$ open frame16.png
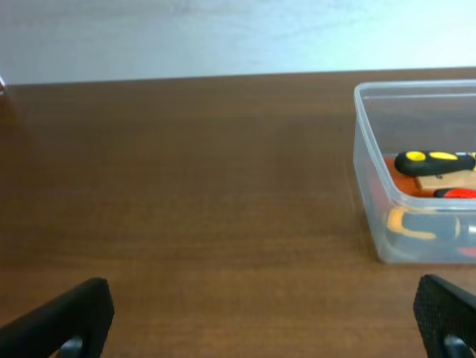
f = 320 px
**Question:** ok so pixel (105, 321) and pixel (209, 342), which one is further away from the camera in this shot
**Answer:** pixel (209, 342)

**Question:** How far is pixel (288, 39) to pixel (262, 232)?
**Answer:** 16 in

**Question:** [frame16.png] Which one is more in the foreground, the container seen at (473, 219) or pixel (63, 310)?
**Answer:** pixel (63, 310)

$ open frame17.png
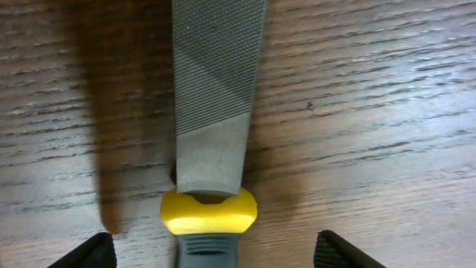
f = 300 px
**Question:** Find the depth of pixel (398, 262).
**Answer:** 5 in

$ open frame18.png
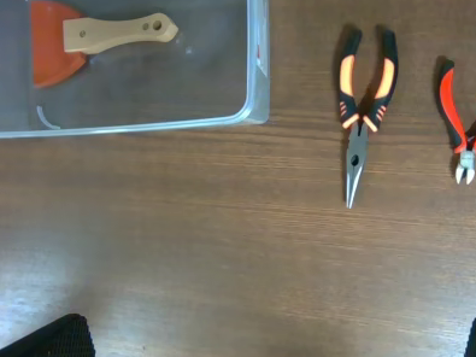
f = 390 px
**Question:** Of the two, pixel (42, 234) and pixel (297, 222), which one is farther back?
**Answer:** pixel (42, 234)

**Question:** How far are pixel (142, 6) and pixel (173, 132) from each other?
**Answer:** 6 in

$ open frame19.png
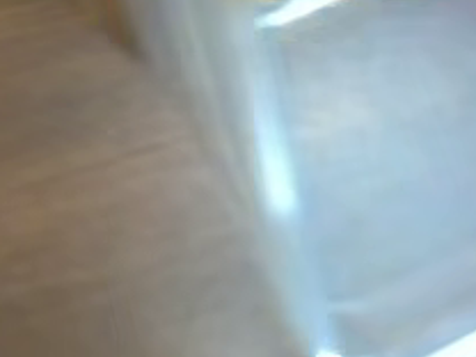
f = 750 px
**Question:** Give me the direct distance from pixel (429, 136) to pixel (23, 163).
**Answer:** 5 in

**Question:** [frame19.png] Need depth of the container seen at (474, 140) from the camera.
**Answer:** 10 in

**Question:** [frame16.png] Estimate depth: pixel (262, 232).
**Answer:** 13 in

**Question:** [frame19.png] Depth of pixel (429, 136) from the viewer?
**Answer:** 10 in

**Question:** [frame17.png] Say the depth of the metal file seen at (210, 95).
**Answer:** 2 in

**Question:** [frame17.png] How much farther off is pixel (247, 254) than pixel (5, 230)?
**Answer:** 1 in

